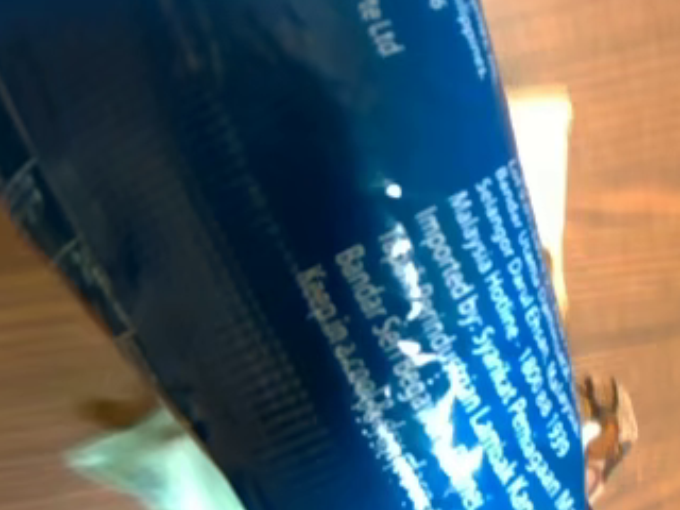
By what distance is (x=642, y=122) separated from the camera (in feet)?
1.039

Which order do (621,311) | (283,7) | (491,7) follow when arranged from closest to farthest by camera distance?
(283,7) → (491,7) → (621,311)

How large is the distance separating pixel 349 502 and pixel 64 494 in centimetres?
29.6

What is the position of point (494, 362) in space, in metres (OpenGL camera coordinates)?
(0.012, -0.009, -0.054)

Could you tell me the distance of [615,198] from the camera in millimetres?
323

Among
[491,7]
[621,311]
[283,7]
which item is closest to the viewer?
[283,7]

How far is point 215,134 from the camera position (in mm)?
49

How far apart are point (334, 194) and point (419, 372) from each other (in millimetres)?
15

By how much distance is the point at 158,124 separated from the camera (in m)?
0.050

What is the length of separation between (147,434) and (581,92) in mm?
242

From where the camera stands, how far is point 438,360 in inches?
2.05

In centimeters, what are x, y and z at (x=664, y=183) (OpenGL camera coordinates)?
(16.2, 3.6, -32.5)

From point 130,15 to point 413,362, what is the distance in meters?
0.031

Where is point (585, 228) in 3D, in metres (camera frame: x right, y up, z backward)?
(0.120, 0.013, -0.324)

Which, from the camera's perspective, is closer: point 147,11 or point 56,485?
point 147,11

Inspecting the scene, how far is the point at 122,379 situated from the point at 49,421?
3.3cm

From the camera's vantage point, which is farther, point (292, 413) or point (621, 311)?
point (621, 311)

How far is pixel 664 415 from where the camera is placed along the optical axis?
1.158 ft

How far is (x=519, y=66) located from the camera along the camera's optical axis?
0.303m

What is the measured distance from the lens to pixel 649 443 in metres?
0.355

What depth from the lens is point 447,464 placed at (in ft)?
0.175

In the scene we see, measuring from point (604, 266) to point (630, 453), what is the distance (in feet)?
0.356
